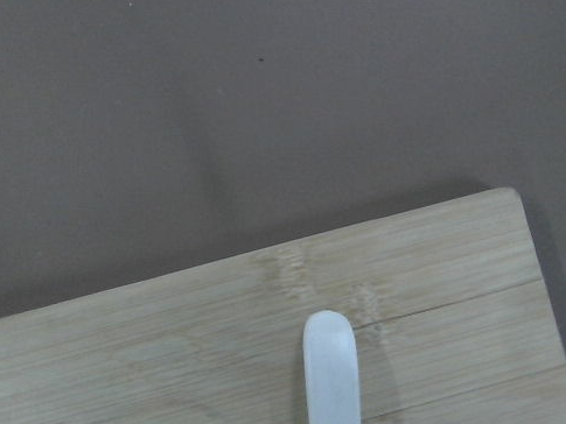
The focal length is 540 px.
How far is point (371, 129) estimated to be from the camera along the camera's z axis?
0.667 ft

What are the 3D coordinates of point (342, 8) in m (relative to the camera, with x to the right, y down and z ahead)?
(0.023, -0.078, 0.204)

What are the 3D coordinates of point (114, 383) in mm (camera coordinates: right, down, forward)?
(-57, 58, 187)

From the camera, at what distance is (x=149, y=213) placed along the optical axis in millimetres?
203

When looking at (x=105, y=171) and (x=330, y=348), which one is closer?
(x=330, y=348)

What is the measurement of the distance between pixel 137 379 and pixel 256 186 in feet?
0.26

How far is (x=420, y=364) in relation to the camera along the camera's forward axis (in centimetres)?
18.6

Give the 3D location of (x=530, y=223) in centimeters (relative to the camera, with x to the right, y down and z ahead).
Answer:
(9.3, 0.4, 20.2)

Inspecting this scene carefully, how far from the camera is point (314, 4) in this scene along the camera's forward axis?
20.4 centimetres

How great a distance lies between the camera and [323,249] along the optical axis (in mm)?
188

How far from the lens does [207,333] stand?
7.37 inches

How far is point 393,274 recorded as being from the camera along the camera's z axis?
18.7 centimetres

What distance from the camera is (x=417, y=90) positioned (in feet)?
0.67

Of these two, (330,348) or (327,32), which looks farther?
(327,32)

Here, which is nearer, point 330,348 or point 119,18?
point 330,348

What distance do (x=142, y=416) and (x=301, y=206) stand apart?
0.09 m

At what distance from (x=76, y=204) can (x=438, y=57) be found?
0.15 m

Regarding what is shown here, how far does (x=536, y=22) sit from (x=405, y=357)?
13.5 cm

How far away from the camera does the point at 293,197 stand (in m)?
0.20

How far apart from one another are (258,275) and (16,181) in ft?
0.32

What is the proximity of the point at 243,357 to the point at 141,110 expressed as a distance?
9.8 centimetres
